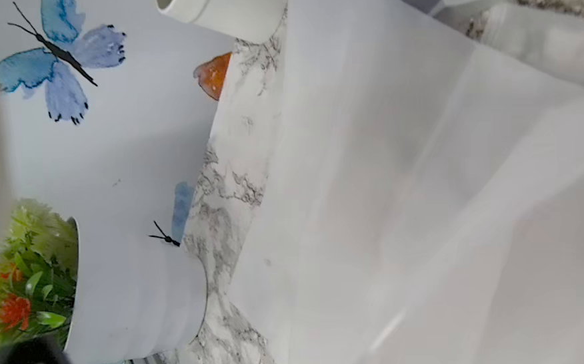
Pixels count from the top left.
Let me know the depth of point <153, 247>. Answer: 17.4 in
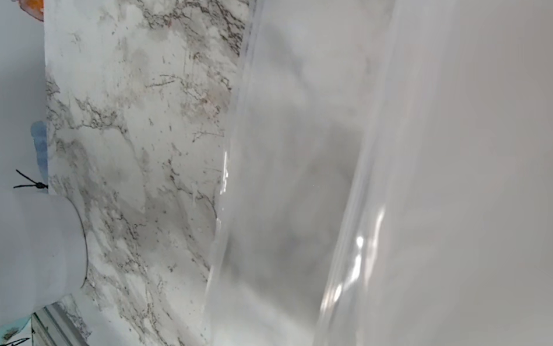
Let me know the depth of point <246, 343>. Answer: 9.0 in
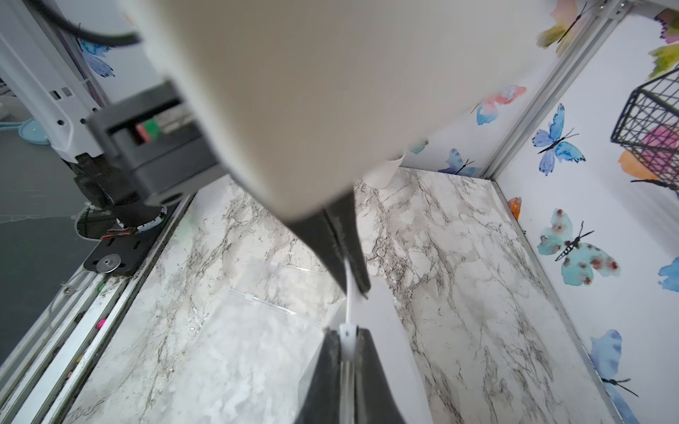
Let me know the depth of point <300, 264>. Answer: 16.3 in
